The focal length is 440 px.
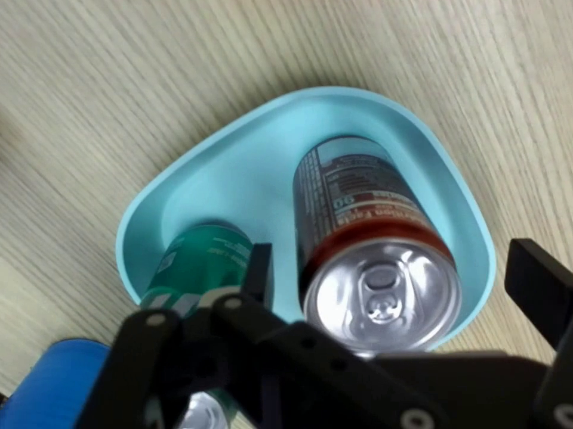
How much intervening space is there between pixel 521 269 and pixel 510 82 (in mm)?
115

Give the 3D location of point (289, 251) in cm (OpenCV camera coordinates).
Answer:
(0.2, 2.3, 26.7)

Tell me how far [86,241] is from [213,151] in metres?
0.100

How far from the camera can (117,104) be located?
0.734 feet

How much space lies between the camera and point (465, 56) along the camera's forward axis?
210 mm

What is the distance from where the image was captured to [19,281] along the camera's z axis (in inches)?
11.02

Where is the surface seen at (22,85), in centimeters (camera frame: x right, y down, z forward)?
(-12.7, -6.3, 21.9)

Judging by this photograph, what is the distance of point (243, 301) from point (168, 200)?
143 mm

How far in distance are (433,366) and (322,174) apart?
11.6cm

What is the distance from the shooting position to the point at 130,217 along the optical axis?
23.3cm

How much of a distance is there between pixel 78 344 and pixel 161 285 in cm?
12.3

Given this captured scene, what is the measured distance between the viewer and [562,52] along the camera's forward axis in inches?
8.20

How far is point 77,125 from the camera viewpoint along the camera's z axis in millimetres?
229

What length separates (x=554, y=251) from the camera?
0.882 feet

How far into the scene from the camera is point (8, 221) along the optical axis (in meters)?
0.258

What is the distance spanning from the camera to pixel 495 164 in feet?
0.784

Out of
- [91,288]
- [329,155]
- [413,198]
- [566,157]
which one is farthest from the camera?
[91,288]

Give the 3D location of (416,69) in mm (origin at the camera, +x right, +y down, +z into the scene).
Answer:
(65, -72, 214)

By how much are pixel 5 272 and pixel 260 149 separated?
17.8 centimetres

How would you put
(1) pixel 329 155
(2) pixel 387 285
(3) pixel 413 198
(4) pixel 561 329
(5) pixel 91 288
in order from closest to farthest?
1. (4) pixel 561 329
2. (2) pixel 387 285
3. (3) pixel 413 198
4. (1) pixel 329 155
5. (5) pixel 91 288

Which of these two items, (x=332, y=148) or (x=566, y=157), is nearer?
(x=332, y=148)

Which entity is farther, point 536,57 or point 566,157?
point 566,157

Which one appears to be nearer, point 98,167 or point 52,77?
point 52,77
